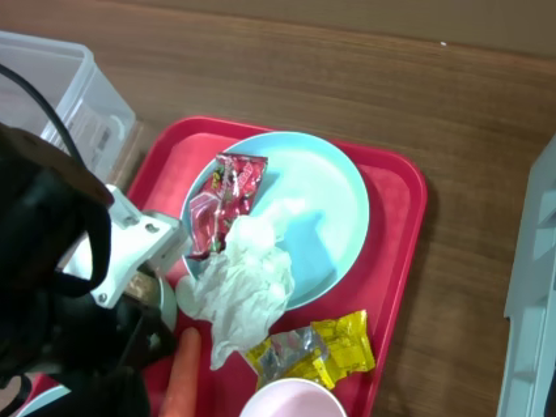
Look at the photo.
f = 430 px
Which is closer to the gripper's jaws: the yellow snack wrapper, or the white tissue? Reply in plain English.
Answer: Pretty sure it's the yellow snack wrapper.
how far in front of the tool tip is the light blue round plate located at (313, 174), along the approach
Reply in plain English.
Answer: 34.1 cm forward.
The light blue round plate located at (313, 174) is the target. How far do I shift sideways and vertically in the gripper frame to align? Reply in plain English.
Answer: Move the gripper 3.2 cm to the left and 5.1 cm down.
